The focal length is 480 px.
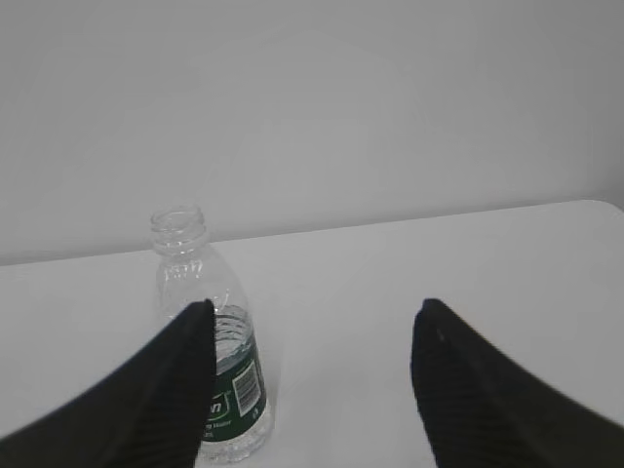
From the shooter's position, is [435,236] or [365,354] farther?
[435,236]

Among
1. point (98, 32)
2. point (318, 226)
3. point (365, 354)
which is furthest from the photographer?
point (318, 226)

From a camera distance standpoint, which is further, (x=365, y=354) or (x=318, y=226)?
(x=318, y=226)

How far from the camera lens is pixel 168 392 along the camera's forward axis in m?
0.086

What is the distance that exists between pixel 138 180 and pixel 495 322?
445 millimetres

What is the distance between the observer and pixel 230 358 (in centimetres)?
29.0

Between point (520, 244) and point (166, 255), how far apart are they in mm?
402

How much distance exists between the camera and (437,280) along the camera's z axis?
48.4cm

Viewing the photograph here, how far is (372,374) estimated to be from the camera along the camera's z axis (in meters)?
0.379

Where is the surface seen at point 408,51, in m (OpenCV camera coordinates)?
(0.105, -0.184, 0.536)

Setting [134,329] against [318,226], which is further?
[318,226]

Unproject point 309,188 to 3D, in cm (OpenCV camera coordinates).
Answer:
(-0.6, -3.6, 61.7)

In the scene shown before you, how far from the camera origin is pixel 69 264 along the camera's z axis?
61.0cm

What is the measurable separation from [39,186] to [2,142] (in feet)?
0.213

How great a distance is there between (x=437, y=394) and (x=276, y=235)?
52.3 centimetres

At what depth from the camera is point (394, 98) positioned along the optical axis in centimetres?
56.3

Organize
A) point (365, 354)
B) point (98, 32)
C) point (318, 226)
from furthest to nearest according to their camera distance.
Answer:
1. point (318, 226)
2. point (98, 32)
3. point (365, 354)

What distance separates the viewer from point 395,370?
381 mm

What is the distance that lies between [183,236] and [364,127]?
1.176 ft

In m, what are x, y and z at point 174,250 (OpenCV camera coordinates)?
(-0.078, 0.019, 0.268)

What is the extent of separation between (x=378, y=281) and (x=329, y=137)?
0.630ft

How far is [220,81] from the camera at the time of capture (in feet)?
1.795

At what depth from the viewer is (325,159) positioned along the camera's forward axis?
0.597 metres
